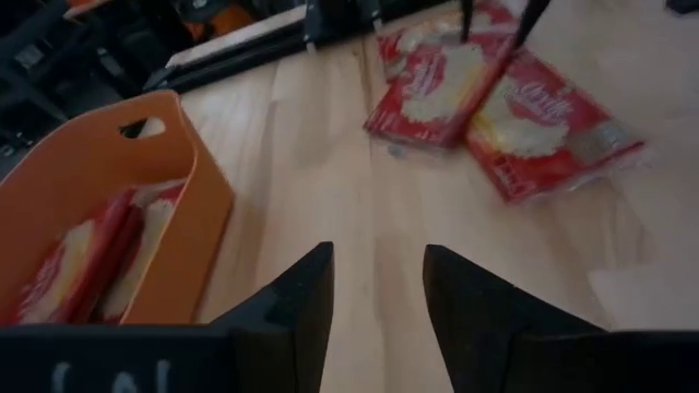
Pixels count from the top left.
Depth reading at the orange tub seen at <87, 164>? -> 37.8 centimeters
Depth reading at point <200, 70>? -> 62.2 centimeters
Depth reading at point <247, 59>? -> 58.5 centimeters
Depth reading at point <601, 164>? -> 25.8 centimeters
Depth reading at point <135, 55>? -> 295.8 centimeters
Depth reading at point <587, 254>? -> 23.3 centimeters
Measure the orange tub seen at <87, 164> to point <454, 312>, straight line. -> 43.4 centimeters
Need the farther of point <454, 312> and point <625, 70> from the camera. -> point <625, 70>
